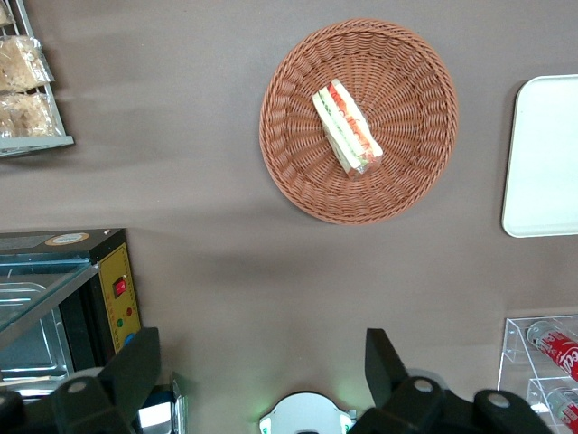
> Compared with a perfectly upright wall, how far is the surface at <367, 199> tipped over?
~44°
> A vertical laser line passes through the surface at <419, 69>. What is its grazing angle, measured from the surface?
~28°
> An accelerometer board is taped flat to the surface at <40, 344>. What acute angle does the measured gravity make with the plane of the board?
~86°
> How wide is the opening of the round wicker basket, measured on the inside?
~28 centimeters
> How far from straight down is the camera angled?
~15°
